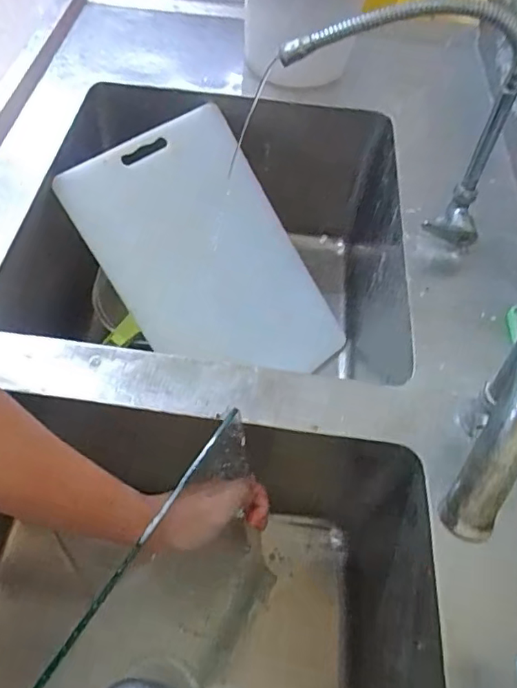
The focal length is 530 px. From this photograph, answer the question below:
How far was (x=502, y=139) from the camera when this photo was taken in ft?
2.309

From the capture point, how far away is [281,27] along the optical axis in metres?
0.853

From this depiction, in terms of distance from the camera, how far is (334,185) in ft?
2.898

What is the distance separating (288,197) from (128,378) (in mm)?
532

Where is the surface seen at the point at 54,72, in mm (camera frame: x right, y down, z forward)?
(-313, -416, 767)

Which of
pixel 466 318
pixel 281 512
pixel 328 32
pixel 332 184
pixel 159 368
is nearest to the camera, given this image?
pixel 328 32

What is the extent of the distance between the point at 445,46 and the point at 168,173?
51.4 cm

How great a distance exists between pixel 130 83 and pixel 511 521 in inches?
29.50

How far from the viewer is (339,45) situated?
854 mm

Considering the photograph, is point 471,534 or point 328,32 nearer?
point 471,534

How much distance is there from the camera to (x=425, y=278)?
617 millimetres

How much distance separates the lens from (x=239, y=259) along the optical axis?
0.767 metres

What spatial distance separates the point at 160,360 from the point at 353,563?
39.5 cm

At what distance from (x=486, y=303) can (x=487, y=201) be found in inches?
7.37

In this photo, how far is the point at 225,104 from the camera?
0.782 metres

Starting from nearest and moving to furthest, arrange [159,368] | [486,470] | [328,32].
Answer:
[486,470]
[328,32]
[159,368]

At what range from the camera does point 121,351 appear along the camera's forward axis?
1.749 feet

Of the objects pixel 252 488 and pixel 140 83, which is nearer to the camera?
pixel 252 488

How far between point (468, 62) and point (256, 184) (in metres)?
0.371

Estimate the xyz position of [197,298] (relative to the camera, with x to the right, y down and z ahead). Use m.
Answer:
(-0.090, -0.068, 0.777)

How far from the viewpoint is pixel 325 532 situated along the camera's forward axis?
0.744 meters

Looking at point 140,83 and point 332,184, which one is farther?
point 332,184

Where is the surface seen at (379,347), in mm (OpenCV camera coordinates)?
(209, 4, 943)
